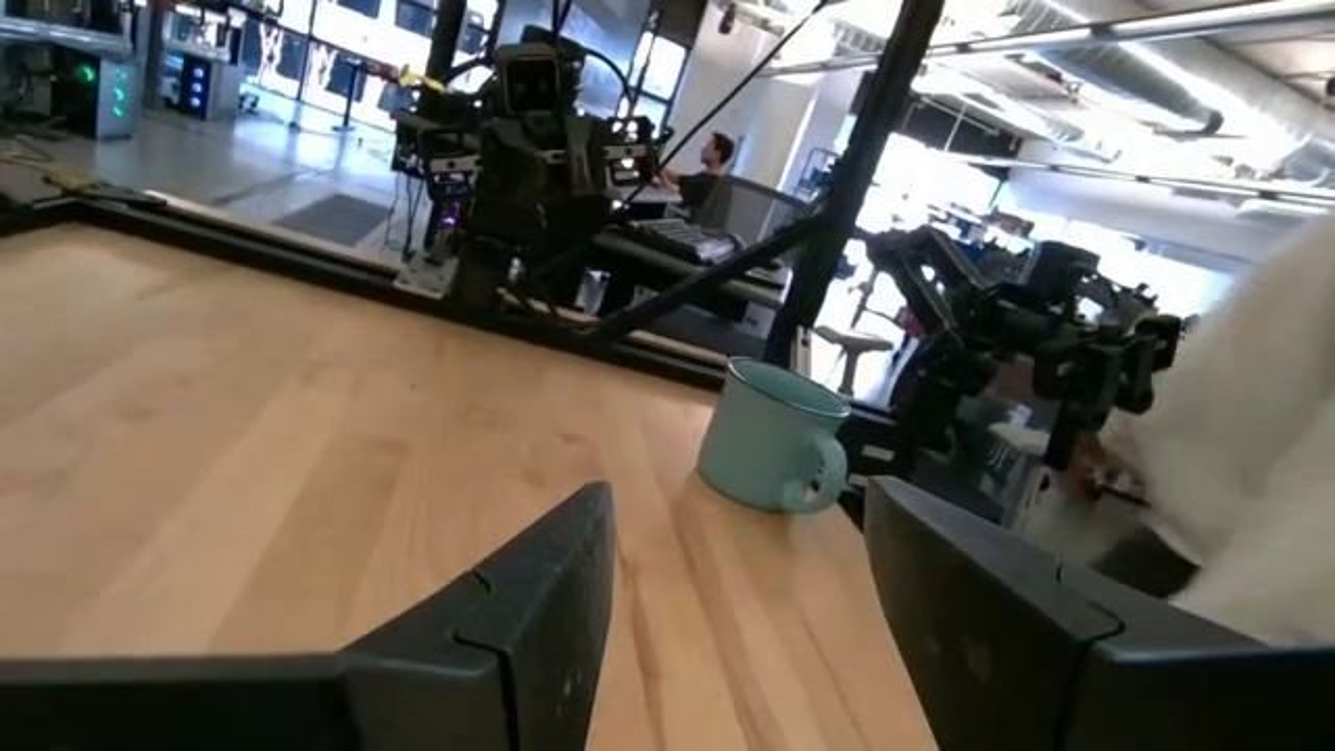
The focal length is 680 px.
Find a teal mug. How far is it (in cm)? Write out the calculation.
Position in the image: (772, 451)
Edge pixels: (712, 419), (845, 462)
Apparent size = √((845 − 712)² + (462 − 419)²) = 140 px
Actual size ≈ 10.9 cm
Depth = focal length × actual size / apparent size = 680 × 10.9 / 140 = 52.9 cm
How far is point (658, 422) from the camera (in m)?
0.640
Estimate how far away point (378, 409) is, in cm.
48.3
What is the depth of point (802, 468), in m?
0.528
